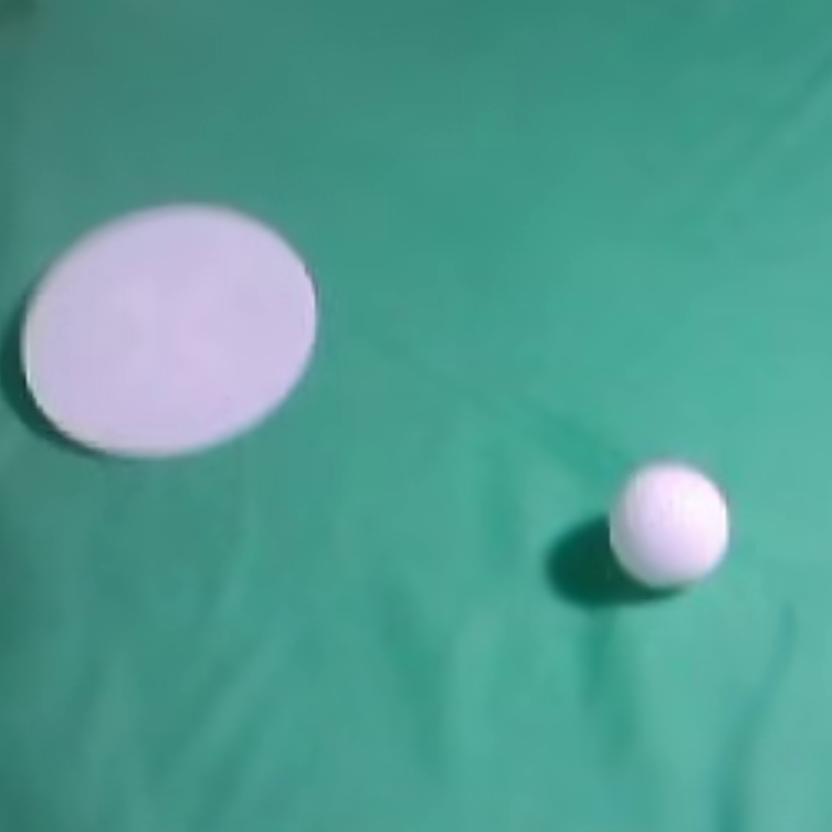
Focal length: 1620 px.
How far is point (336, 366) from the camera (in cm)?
65.4
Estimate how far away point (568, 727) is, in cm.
53.8
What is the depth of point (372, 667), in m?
0.566
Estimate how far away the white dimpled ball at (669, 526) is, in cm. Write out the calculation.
Physical size ≈ 4.2 cm
Edge pixels: (669, 462), (669, 588)
Apparent size = 588 - 462 = 126 px
Depth = focal length * physical size / apparent size = 1620 * 4.2 / 126 = 54.0 cm
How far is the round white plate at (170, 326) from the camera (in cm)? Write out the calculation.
Physical size ≈ 12.7 cm
Edge pixels: (24, 331), (316, 331)
Apparent size = 316 - 24 = 292 px
Depth = focal length * physical size / apparent size = 1620 * 12.7 / 292 = 70.5 cm
